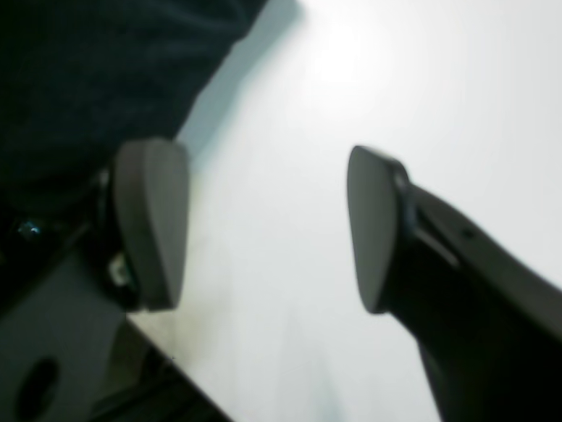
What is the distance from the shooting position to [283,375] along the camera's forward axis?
16.1 centimetres

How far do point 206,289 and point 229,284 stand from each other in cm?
1.0

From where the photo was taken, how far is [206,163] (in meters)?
0.185

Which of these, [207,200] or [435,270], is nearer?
[435,270]

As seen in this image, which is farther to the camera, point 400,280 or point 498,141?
point 498,141

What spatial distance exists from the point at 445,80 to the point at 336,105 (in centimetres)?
5.2

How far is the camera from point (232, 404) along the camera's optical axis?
16.0 cm

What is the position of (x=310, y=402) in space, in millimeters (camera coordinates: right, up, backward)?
(11, -75, -159)

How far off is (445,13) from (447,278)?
6.70 inches

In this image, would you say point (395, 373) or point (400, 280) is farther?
point (395, 373)

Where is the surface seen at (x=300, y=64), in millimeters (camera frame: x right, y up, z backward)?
(10, 72, -194)

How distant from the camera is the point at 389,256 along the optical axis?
8.2 centimetres

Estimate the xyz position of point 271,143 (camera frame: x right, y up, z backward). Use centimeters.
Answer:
(-0.4, 3.2, -18.5)

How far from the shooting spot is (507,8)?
193mm

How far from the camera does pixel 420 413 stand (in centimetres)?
15.6

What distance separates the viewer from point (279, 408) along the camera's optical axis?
6.24 inches

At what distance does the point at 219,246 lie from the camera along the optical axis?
0.176 m

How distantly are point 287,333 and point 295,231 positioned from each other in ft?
0.139

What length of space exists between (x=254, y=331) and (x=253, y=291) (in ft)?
0.053

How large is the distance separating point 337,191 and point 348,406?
8.7 centimetres

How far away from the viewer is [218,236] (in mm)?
177
